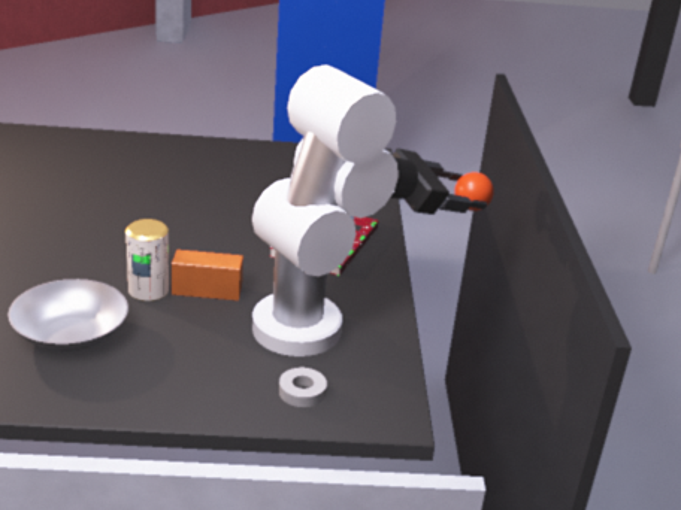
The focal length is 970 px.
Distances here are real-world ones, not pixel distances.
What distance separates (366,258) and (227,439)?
1.775 feet

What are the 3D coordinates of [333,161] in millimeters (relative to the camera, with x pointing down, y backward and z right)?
(-132, -1376, -10)

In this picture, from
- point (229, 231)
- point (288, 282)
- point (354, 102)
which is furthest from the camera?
point (229, 231)

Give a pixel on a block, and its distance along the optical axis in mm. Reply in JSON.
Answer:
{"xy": [206, 275], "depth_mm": 1587}

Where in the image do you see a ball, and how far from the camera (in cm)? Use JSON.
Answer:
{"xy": [475, 188], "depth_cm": 163.6}

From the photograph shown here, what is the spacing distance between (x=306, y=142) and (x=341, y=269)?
0.368 metres

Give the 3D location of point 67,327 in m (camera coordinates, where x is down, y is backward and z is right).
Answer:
(0.112, -1.502, -0.423)

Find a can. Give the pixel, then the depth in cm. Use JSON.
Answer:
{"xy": [148, 260], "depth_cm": 154.4}

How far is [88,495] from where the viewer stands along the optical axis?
1043 millimetres

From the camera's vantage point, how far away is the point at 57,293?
5.041ft

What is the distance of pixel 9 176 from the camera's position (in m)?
1.931

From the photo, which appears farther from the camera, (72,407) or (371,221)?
(371,221)

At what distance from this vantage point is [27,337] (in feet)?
4.611

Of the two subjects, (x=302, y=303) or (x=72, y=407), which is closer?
(x=72, y=407)

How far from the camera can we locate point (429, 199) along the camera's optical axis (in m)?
1.520

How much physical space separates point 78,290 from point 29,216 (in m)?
0.324

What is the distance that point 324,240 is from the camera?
1406 millimetres

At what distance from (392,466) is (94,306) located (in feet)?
3.167

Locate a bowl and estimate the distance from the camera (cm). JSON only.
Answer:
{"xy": [67, 313], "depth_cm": 153.1}

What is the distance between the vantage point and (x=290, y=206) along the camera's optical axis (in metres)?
1.409

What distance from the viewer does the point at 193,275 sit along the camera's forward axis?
1.588 metres
